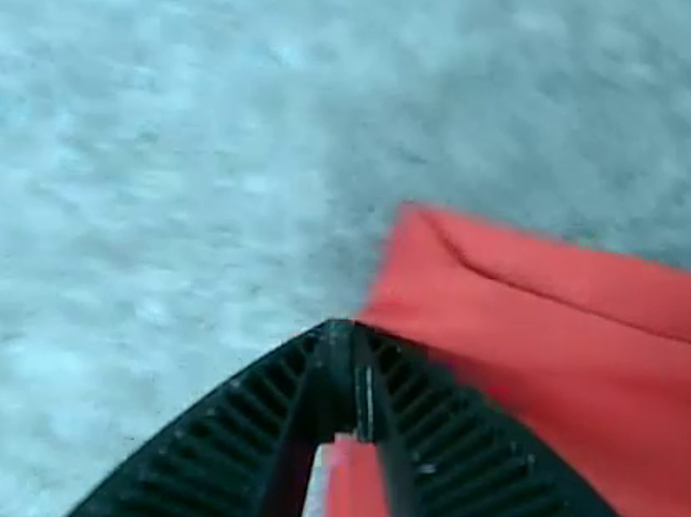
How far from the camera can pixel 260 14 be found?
0.384 feet

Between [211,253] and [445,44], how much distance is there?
0.169 ft

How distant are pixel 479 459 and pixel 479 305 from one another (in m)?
0.04

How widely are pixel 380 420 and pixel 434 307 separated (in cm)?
2.4

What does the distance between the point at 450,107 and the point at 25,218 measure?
7.2 cm

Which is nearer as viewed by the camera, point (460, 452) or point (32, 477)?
point (460, 452)

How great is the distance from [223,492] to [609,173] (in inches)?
3.03

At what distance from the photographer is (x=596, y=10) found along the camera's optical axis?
0.12m

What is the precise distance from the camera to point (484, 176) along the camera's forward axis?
123mm

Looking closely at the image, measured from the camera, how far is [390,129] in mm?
121

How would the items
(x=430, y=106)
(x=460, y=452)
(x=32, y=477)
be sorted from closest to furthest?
1. (x=460, y=452)
2. (x=430, y=106)
3. (x=32, y=477)

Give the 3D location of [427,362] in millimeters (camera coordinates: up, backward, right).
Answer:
(-16, -118, 13)

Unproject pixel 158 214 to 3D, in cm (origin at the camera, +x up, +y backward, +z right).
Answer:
(0.7, -12.7, -3.1)

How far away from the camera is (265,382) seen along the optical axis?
114 millimetres

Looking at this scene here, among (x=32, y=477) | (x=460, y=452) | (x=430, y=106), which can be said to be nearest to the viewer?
(x=460, y=452)

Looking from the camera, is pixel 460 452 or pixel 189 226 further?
pixel 189 226

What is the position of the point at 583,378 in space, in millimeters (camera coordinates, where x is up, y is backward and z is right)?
(-21, -131, 41)

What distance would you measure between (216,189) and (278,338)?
28 mm

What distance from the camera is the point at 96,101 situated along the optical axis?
0.12 metres

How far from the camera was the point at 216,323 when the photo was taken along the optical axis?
0.434 ft

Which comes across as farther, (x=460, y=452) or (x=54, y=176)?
(x=54, y=176)

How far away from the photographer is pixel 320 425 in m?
0.12

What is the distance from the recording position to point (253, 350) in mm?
134
